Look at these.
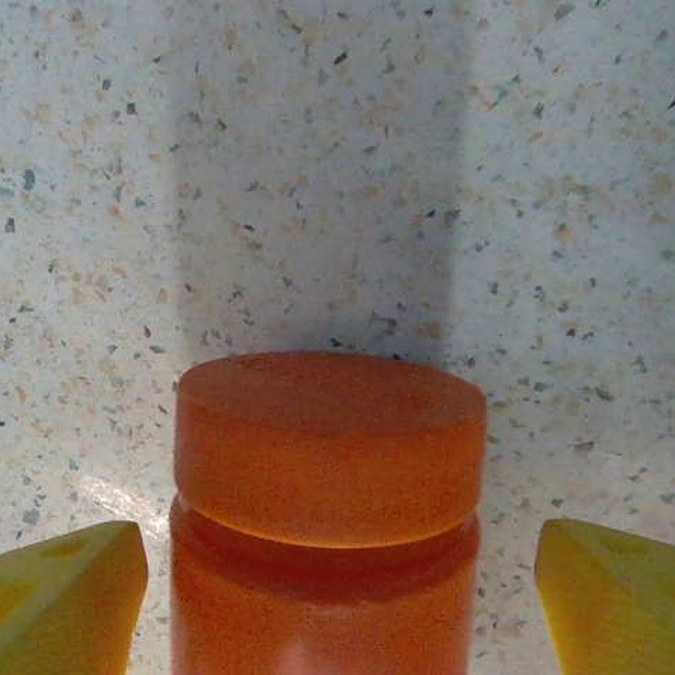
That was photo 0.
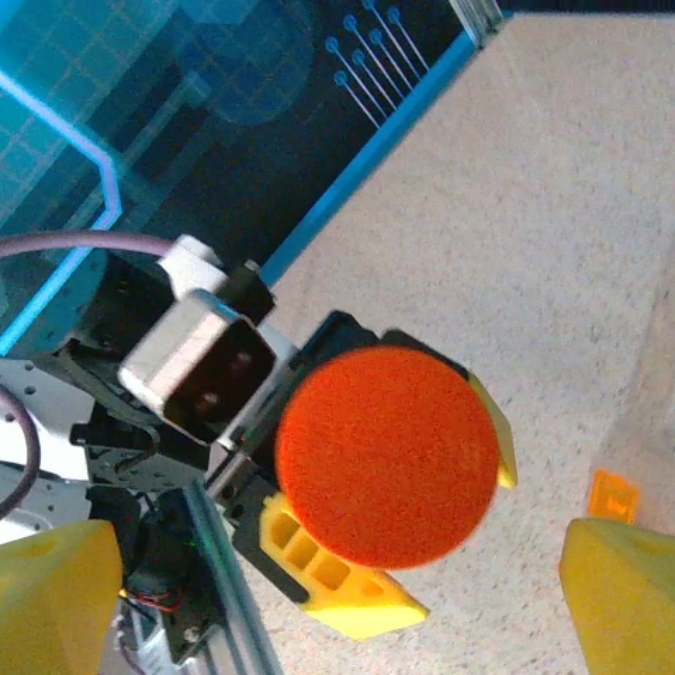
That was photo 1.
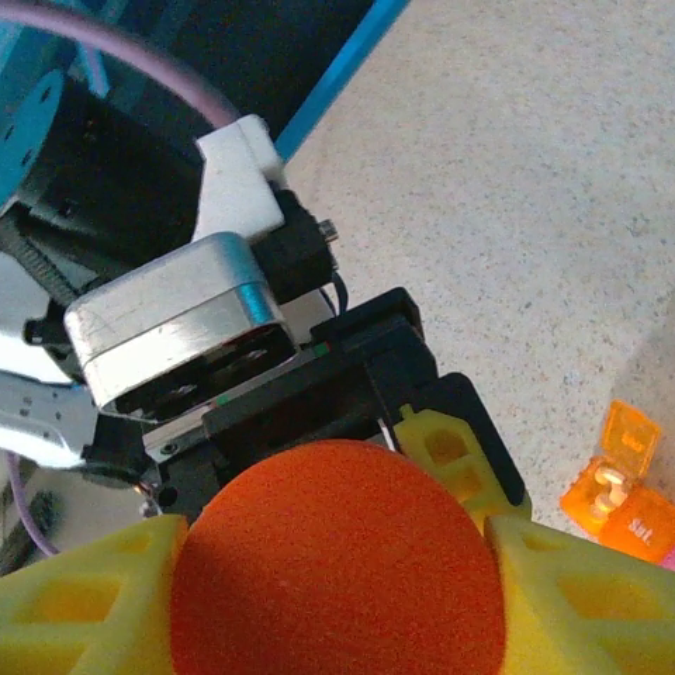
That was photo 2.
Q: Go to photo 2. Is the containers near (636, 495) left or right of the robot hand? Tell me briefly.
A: The containers near (636, 495) are positioned to the gripper's right.
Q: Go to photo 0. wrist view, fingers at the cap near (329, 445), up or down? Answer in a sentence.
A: For pointing at the cap near (329, 445), the required shift in the wrist image is up.
